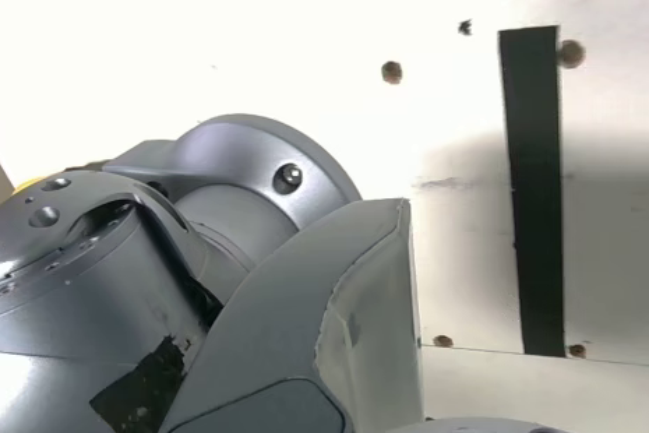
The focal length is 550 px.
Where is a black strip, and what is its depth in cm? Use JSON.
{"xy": [538, 186], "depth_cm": 21.3}
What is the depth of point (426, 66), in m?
0.199
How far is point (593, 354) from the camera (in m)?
0.253
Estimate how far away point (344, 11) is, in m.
0.197
